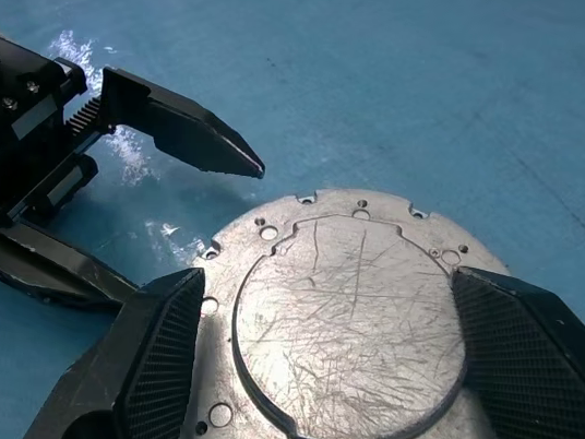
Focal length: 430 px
Which one is closer to the lens, the spot at (374,241) or the spot at (433,40), in this image? Use a full sentence.
When the spot at (374,241) and the spot at (433,40) are compared by distance to the camera, the closer is the spot at (374,241).
How far does the camera sit from the spot at (415,318) (centimeters)? Use a full sentence.
The spot at (415,318) lies at roughly 9.6cm from the camera.
The spot at (374,241) to the spot at (536,149), how far (centimeters)? Use a full sentence.
The spot at (374,241) and the spot at (536,149) are 13.0cm apart.
Find how much deeper the spot at (536,149) is than the spot at (281,254) in this image. Answer in centimeters. Use a full sentence.
How much farther the spot at (536,149) is than the spot at (281,254) from the camera: 8.7cm.
Based on this photo, what's the distance between the spot at (415,318) and the spot at (281,254) (centimeters)? Use a full sentence.
The 3D distance between the spot at (415,318) and the spot at (281,254) comes to 3.6cm.
Camera-to-spot at (373,98) range (centimeters)? Use a full sentence.
The depth of the spot at (373,98) is 23.4cm.
Using depth, how far is the spot at (135,322) from the spot at (373,98) (centimeters)? Use a full sentence.
As the crow flies, the spot at (135,322) to the spot at (373,98) is 19.5cm.
